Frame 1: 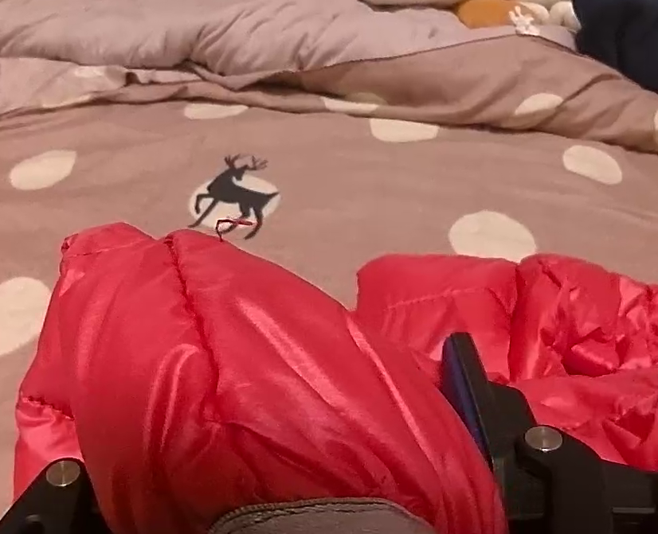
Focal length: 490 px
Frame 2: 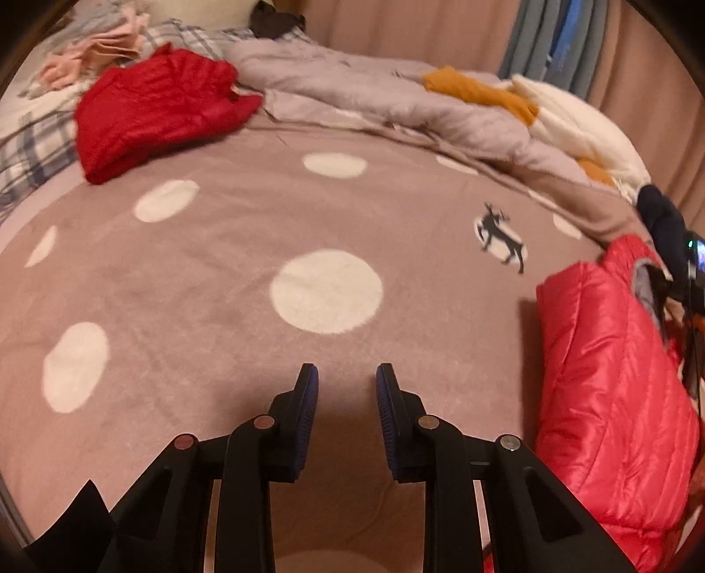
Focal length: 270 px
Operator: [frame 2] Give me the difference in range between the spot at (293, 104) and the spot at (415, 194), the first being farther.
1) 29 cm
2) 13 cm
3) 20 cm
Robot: 2
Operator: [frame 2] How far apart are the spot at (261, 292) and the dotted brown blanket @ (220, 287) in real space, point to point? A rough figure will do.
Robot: 3 cm
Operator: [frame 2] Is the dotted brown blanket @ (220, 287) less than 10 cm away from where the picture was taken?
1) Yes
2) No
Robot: 2
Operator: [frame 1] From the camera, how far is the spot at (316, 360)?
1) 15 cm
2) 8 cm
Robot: 2
